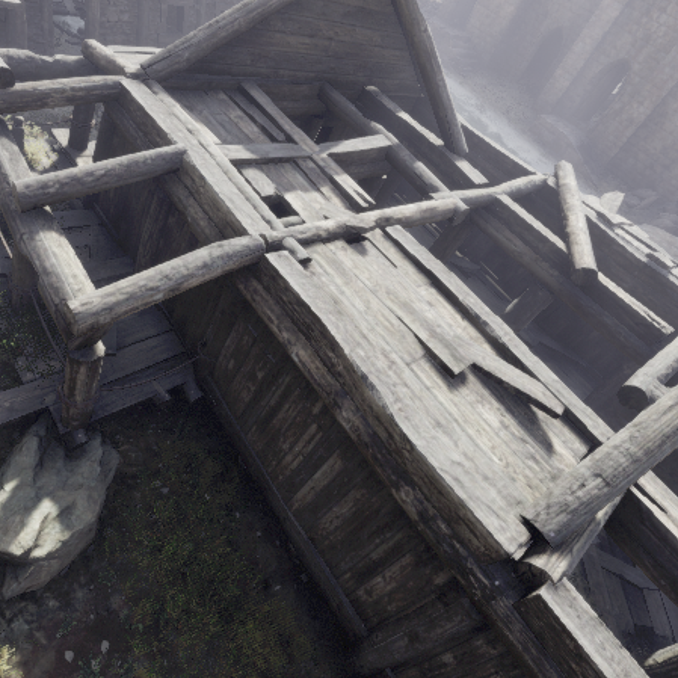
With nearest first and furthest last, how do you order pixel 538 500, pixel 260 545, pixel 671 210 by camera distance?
pixel 538 500
pixel 260 545
pixel 671 210

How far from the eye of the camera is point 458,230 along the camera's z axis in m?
11.4

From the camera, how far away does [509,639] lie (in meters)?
5.05

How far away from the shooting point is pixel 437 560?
562 cm

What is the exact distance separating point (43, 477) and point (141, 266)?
4000mm

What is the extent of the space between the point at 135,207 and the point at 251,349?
392 centimetres

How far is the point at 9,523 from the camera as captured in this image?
18.6 feet

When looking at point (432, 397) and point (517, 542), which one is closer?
point (517, 542)

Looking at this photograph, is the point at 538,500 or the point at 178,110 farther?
the point at 178,110

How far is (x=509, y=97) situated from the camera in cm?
3206

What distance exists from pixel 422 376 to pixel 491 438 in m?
1.06

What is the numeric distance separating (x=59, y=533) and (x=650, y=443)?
680 cm

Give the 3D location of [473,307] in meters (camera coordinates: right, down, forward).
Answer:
(1.97, -0.50, 7.35)

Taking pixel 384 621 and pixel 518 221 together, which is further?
pixel 518 221

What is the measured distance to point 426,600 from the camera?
5.83 meters

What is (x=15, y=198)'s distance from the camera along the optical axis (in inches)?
240

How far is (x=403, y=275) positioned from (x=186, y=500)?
4.70 metres

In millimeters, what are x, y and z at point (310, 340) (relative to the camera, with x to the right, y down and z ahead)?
(-384, 0, 6104)

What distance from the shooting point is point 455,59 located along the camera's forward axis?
32239mm

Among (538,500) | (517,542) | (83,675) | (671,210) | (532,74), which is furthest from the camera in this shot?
(532,74)

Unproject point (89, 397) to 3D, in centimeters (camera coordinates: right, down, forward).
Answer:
(-346, 80, 651)

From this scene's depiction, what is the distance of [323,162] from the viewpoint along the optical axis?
8646 millimetres

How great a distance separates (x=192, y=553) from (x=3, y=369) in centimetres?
415
